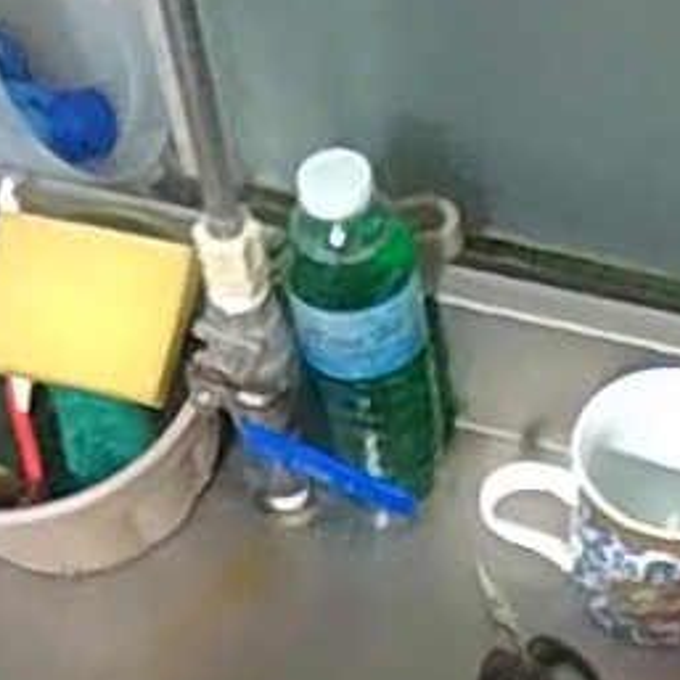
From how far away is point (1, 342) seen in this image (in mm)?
785

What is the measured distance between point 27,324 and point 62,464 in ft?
0.226

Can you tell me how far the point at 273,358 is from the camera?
0.719 metres

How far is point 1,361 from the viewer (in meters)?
0.786

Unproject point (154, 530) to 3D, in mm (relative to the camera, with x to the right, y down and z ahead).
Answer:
(-88, 90, 792)

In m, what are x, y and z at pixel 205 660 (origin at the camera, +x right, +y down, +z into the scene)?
(-0.067, 0.159, 0.829)

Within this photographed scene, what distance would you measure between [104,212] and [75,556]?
17.4 cm

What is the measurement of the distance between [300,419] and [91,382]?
0.107 meters

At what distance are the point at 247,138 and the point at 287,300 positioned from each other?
0.174m

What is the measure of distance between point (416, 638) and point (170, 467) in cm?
17.6

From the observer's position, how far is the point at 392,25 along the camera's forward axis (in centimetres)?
80.6

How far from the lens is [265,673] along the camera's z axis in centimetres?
83.7

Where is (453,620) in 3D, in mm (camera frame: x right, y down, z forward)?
(58, 142, 845)

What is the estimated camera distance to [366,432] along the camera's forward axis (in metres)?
0.794

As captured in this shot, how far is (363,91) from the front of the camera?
83.0 cm

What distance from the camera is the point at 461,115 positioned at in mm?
831

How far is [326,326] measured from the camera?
0.723 meters

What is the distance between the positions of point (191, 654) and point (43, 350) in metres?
0.168
